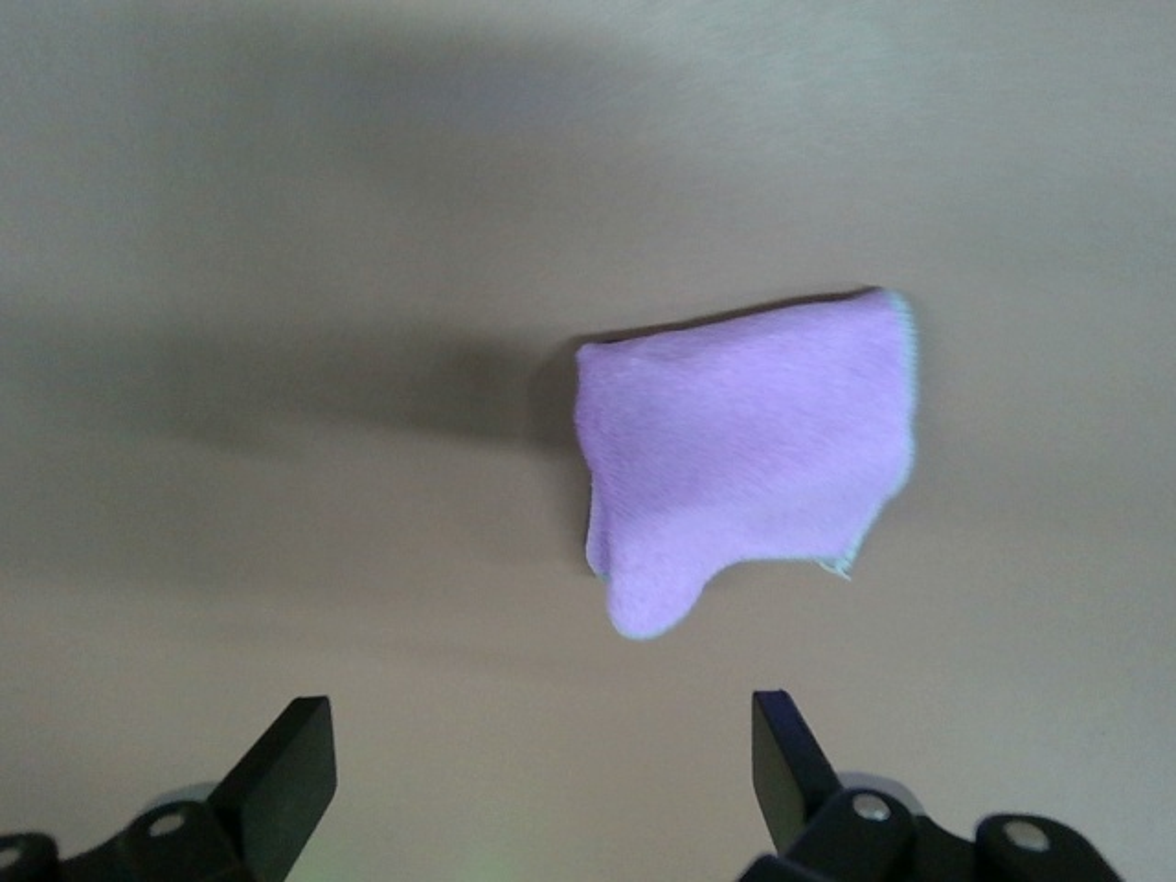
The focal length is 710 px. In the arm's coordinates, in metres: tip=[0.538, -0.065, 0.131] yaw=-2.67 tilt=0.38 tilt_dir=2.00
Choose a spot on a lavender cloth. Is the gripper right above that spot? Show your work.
Lavender cloth: pixel (748, 436)
Spot straight below the gripper: (565, 440)
Offset right in the picture: about 0.064 m
Offset up in the picture: about 0.017 m
Picture right, in the arm's axes = (cos(yaw), sin(yaw)) = (cos(-2.67), sin(-2.67)) = (-0.891, -0.454)
Picture up, in the arm's axes = (-sin(yaw), cos(yaw)) = (0.454, -0.891)
Move = offset right * picture right + offset up * picture up = 0.064 * (-0.891, -0.454) + 0.017 * (0.454, -0.891) = (-0.049, -0.044) m
New position = tip + move = (0.538, -0.065) + (-0.049, -0.044) = (0.489, -0.109) m
Length of the move = sqrt((-0.049)^2 + (-0.044)^2) = 0.066 m
Lined up (within 0.02 m)? 0.066 >= 0.02, so no
